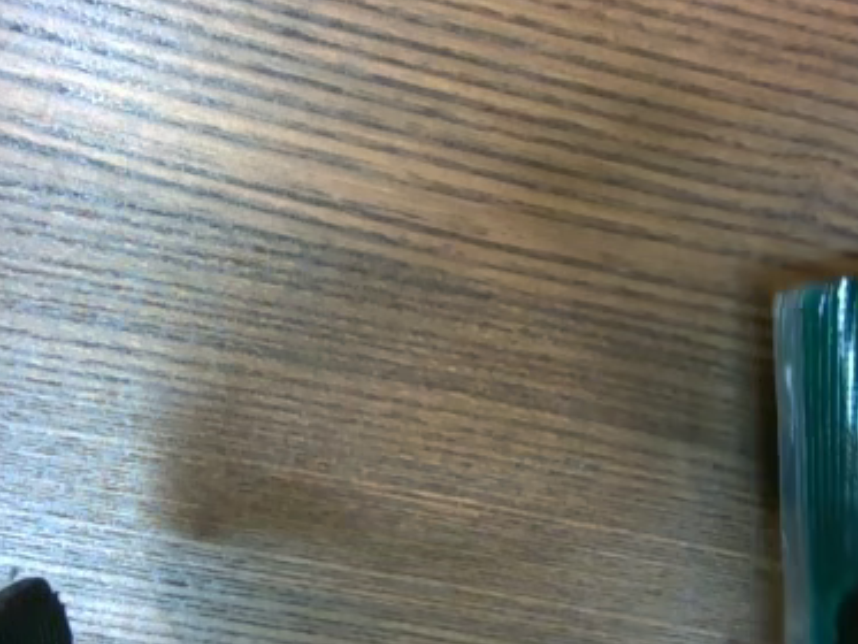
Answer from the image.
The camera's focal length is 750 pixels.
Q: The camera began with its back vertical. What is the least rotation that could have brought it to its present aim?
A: ~79°
